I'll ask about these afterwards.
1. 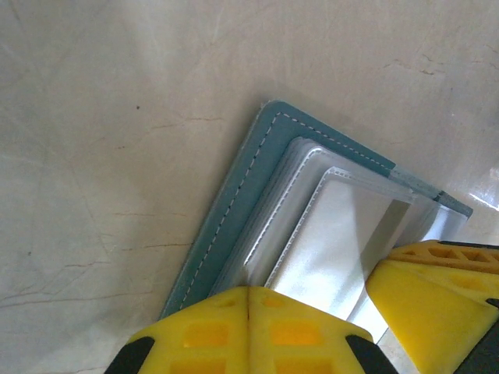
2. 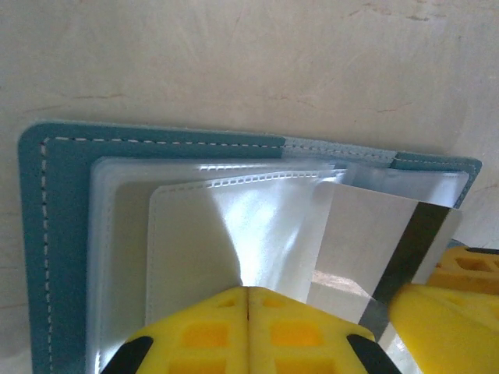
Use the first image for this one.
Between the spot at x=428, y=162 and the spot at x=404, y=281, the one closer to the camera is the spot at x=404, y=281.
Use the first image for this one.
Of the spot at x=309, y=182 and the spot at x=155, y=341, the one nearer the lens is the spot at x=155, y=341.
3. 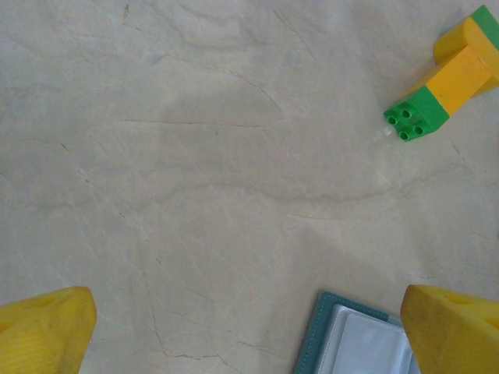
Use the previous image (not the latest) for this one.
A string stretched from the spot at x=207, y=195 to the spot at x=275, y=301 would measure 0.033 m.
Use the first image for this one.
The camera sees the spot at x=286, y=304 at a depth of 0.077 m.
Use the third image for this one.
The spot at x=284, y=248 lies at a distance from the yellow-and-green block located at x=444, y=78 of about 0.180 m.
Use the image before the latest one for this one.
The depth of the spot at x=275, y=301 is 0.080 m.
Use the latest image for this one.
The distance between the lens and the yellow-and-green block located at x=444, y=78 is 0.233 m.
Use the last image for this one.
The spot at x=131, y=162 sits 0.210 m from the camera.
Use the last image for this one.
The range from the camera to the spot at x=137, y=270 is 0.203 m.
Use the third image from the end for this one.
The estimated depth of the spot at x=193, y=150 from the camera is 0.073 m.
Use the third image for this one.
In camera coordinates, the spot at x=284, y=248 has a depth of 0.225 m.
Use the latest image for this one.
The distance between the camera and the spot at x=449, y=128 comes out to 0.267 m.
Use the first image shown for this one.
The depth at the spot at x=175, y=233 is 0.081 m.
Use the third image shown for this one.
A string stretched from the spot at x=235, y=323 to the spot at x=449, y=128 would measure 0.243 m.
